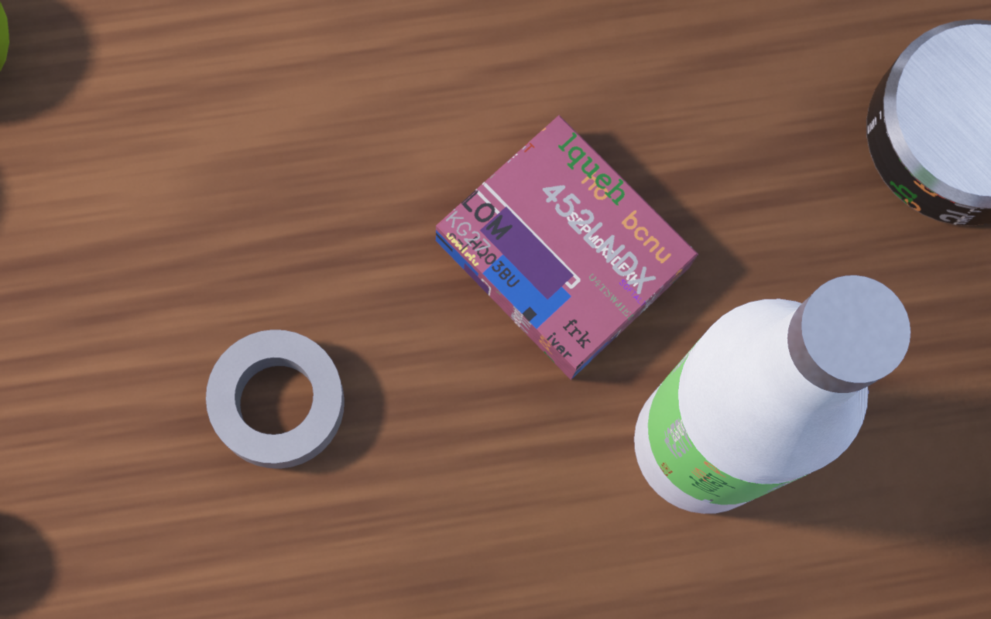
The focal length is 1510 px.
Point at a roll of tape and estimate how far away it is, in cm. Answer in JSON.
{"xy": [260, 358], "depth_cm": 61.8}
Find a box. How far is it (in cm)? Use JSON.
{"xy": [564, 246], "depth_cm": 62.7}
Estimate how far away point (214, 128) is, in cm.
65.8
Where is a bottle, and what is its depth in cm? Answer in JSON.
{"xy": [769, 394], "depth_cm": 46.0}
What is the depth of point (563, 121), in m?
0.639
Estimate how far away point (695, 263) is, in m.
0.654
